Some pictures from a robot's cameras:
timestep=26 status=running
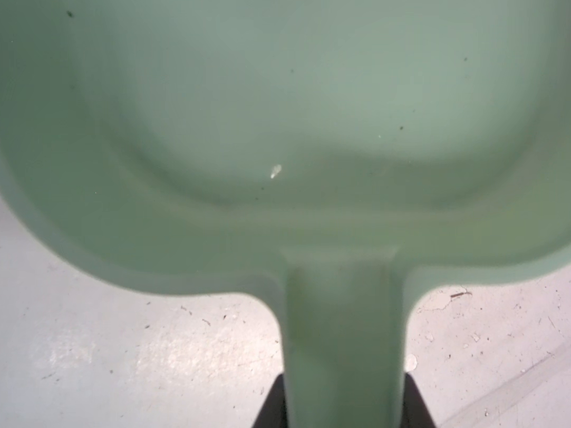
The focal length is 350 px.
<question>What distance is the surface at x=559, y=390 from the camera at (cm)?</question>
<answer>26 cm</answer>
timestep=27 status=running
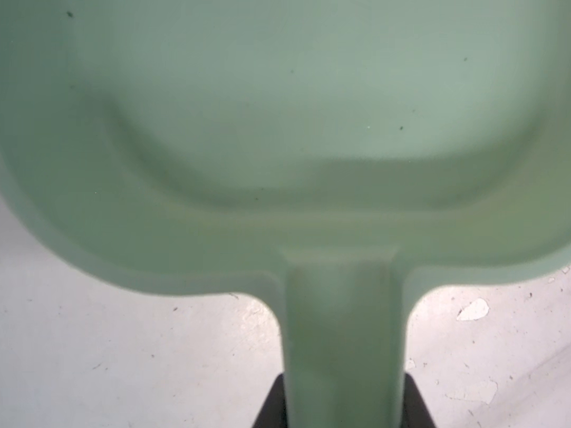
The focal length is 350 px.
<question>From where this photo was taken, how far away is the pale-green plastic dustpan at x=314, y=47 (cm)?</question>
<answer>9 cm</answer>
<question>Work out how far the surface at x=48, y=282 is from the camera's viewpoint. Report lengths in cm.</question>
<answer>18 cm</answer>
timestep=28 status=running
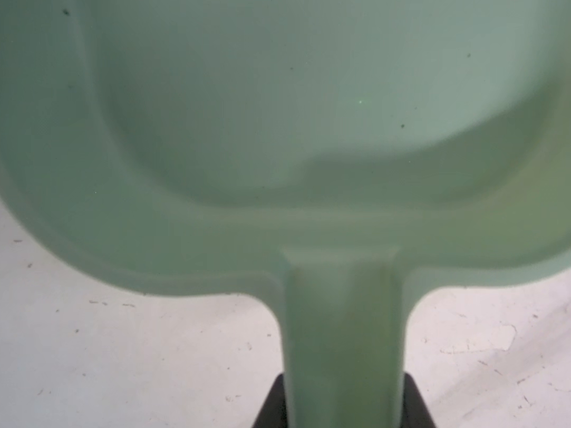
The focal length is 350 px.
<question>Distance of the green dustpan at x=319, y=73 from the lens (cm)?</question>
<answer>9 cm</answer>
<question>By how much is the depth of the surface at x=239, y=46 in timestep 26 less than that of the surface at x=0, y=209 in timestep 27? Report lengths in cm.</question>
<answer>8 cm</answer>
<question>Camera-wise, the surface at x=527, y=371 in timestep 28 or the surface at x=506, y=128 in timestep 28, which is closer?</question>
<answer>The surface at x=506, y=128 in timestep 28</answer>
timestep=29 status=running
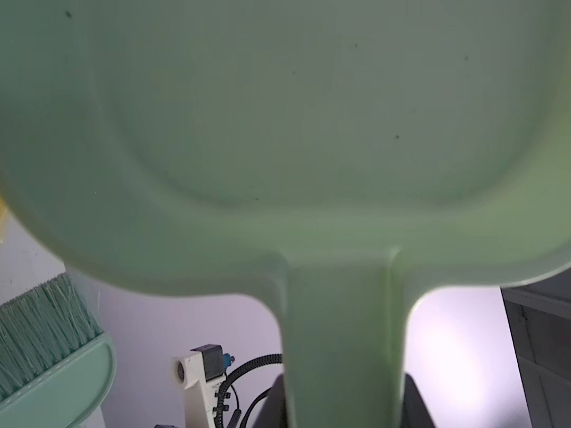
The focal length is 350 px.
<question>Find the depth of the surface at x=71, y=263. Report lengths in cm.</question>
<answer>8 cm</answer>
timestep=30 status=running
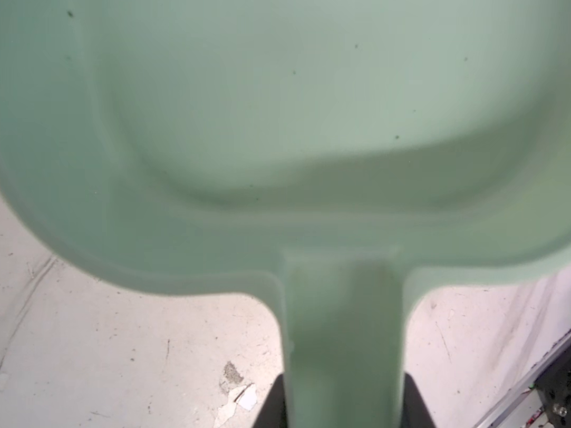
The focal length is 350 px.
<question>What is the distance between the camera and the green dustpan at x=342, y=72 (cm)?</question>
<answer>9 cm</answer>
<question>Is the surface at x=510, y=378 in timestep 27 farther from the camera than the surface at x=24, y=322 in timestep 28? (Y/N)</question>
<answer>Y</answer>
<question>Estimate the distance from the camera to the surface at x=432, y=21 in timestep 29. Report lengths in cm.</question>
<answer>8 cm</answer>
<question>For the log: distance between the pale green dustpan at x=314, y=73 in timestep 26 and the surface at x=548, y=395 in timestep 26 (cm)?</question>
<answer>31 cm</answer>
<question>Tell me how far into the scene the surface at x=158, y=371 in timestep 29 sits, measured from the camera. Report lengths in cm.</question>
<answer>84 cm</answer>
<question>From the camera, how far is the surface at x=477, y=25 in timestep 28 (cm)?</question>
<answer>8 cm</answer>
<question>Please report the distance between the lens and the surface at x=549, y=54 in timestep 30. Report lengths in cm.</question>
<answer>8 cm</answer>
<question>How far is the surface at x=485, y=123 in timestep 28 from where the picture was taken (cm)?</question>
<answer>9 cm</answer>
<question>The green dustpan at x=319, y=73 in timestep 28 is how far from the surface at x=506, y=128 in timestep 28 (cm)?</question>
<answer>5 cm</answer>
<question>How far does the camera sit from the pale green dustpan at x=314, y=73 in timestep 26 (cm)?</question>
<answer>9 cm</answer>
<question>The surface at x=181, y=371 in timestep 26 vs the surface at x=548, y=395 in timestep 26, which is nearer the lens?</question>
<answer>The surface at x=181, y=371 in timestep 26</answer>
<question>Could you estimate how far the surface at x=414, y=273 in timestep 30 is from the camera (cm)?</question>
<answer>7 cm</answer>
